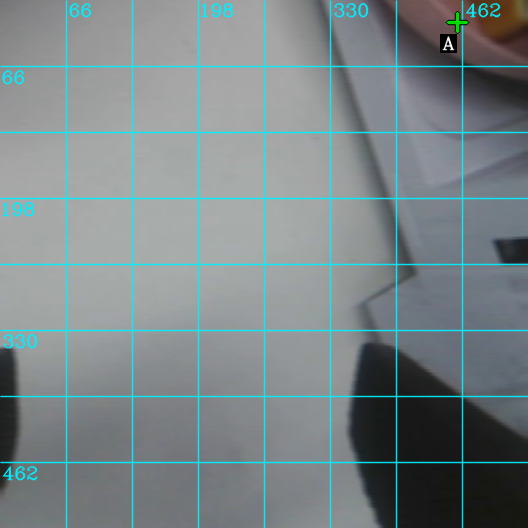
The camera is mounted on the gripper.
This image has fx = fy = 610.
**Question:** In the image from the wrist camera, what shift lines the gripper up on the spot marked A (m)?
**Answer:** 0.113 m to the right / 0.062 m up

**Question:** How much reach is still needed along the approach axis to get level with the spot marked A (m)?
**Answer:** approximately 0.161 m

